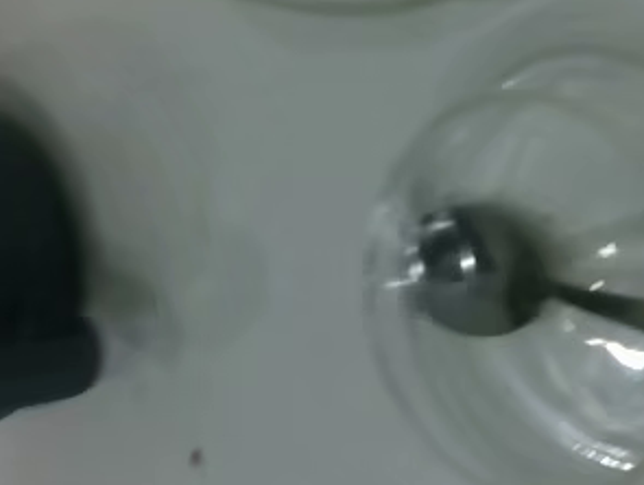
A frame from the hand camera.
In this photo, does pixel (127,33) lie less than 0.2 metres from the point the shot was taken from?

no

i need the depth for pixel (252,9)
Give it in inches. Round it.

I'd say 12 inches.

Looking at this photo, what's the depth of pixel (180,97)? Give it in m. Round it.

It's about 0.33 metres away.

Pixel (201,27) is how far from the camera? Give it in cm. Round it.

It's roughly 32 centimetres from the lens.

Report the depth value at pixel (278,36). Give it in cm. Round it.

It's 30 centimetres away.

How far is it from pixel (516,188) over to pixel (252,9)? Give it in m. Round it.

Somewhere around 0.08 metres.

